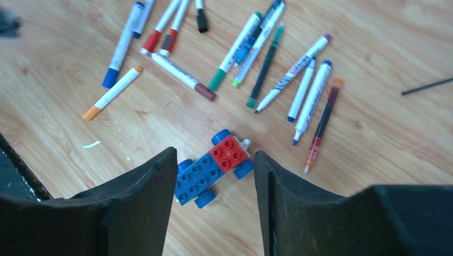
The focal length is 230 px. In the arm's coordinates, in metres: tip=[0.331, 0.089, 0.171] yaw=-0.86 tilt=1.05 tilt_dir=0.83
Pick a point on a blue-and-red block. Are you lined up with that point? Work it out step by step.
Blue-and-red block: pixel (227, 157)
Where the gripper would land if lowered vertically: (239, 157)
Error right in the picture ≈ -0.014 m
Error up in the picture ≈ 0.000 m
Picture right, in the arm's axes = (cos(yaw), sin(yaw)) = (cos(-0.86), sin(-0.86)) = (0.652, -0.758)
Picture up, in the arm's axes = (-sin(yaw), cos(yaw)) = (0.758, 0.652)
Move = error right · picture right + error up · picture up = -0.014 · (0.652, -0.758) + 0.000 · (0.758, 0.652) = (-0.009, 0.011) m
Goal = tip + move = (0.331, 0.089) + (-0.009, 0.011) = (0.322, 0.100) m
Length of the move = √((-0.009)² + 0.011²) = 0.014 m
Lined up (within 0.02 m)? 0.014 < 0.02, so yes
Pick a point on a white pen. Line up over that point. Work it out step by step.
White pen: pixel (323, 73)
Where the gripper would land if lowered vertically: (239, 157)
Error right in the picture ≈ 0.099 m
Error up in the picture ≈ 0.102 m
Picture right, in the arm's axes = (cos(yaw), sin(yaw)) = (cos(-0.86), sin(-0.86)) = (0.652, -0.758)
Picture up, in the arm's axes = (-sin(yaw), cos(yaw)) = (0.758, 0.652)
Move = error right · picture right + error up · picture up = 0.099 · (0.652, -0.758) + 0.102 · (0.758, 0.652) = (0.142, -0.009) m
Goal = tip + move = (0.331, 0.089) + (0.142, -0.009) = (0.473, 0.080) m
Length of the move = √(0.142² + (-0.009)²) = 0.142 m
Lined up to begin with (within 0.02 m)? 0.142 ≥ 0.02, so no
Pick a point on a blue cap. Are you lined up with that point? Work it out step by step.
Blue cap: pixel (109, 82)
Where the gripper would land if lowered vertically: (239, 157)
Error right in the picture ≈ -0.207 m
Error up in the picture ≈ 0.118 m
Picture right, in the arm's axes = (cos(yaw), sin(yaw)) = (cos(-0.86), sin(-0.86)) = (0.652, -0.758)
Picture up, in the arm's axes = (-sin(yaw), cos(yaw)) = (0.758, 0.652)
Move = error right · picture right + error up · picture up = -0.207 · (0.652, -0.758) + 0.118 · (0.758, 0.652) = (-0.046, 0.234) m
Goal = tip + move = (0.331, 0.089) + (-0.046, 0.234) = (0.285, 0.323) m
Length of the move = √((-0.046)² + 0.234²) = 0.238 m
Lined up (within 0.02 m)? 0.238 ≥ 0.02, so no
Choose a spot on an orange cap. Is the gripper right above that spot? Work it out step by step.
Orange cap: pixel (90, 114)
Where the gripper would land if lowered vertically: (239, 157)
Error right in the picture ≈ -0.243 m
Error up in the picture ≈ 0.070 m
Picture right, in the arm's axes = (cos(yaw), sin(yaw)) = (cos(-0.86), sin(-0.86)) = (0.652, -0.758)
Picture up, in the arm's axes = (-sin(yaw), cos(yaw)) = (0.758, 0.652)
Move = error right · picture right + error up · picture up = -0.243 · (0.652, -0.758) + 0.070 · (0.758, 0.652) = (-0.105, 0.230) m
Goal = tip + move = (0.331, 0.089) + (-0.105, 0.230) = (0.226, 0.319) m
Length of the move = √((-0.105)² + 0.230²) = 0.253 m
Lined up (within 0.02 m)? 0.253 ≥ 0.02, so no
